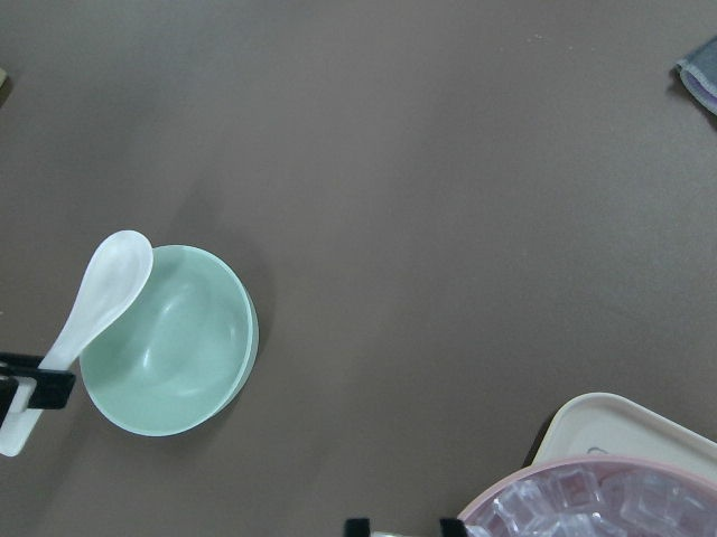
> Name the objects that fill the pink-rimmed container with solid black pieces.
The pieces in the pink-rimmed container are clear, not solid black.
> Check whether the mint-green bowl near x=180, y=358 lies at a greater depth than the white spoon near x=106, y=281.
yes
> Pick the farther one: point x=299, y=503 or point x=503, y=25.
point x=503, y=25
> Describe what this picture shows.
A black gripper holds a white spoon by a pale green bowl on a grey surface, with a pink-rimmed container of clear, chunky pieces and an off-white tray at the lower right and a bit of folded fabric at the upper right.
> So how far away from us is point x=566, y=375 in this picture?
14.0 inches
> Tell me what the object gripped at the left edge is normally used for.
Scooping and eating food or soup
